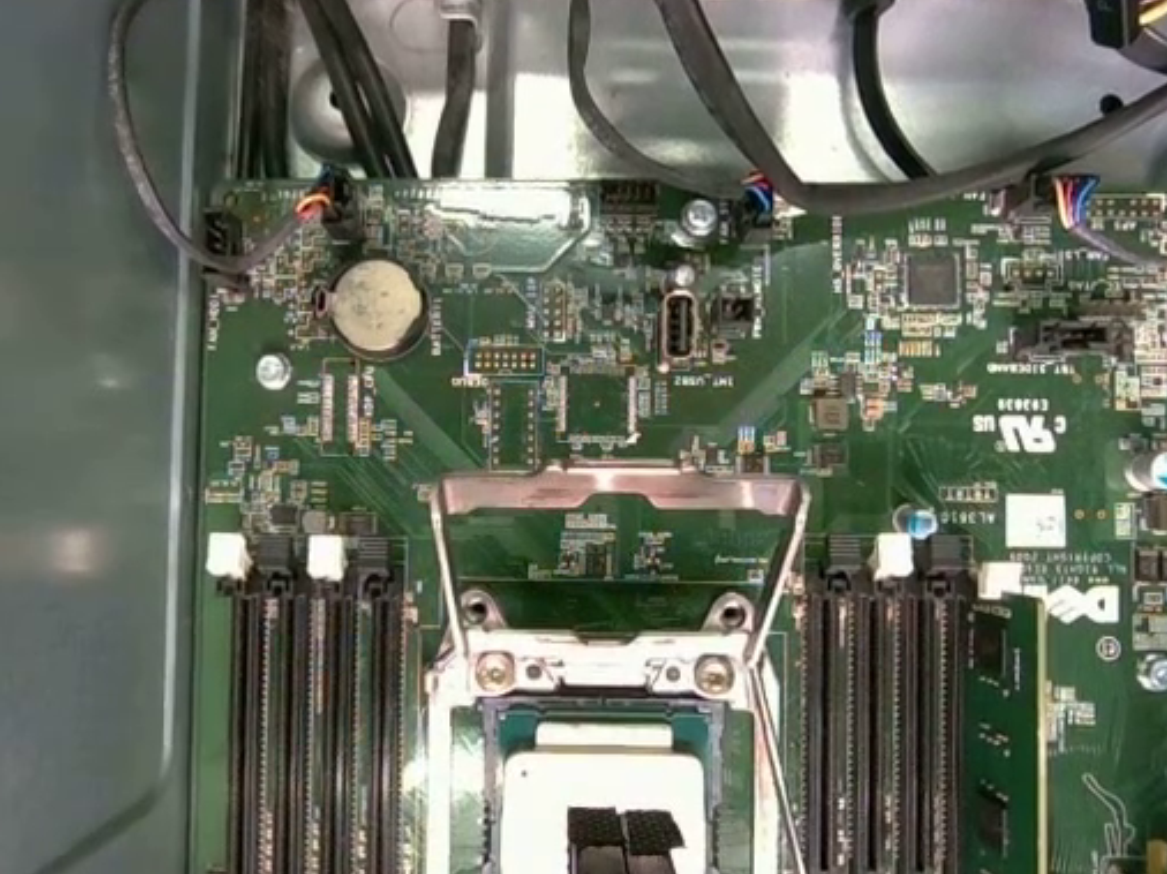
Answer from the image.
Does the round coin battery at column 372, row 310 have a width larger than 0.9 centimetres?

Yes.

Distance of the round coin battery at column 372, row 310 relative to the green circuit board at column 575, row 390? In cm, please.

About 4.8 centimetres.

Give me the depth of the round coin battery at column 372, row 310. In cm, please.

About 19.9 centimetres.

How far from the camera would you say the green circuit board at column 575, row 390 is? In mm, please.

About 203 millimetres.

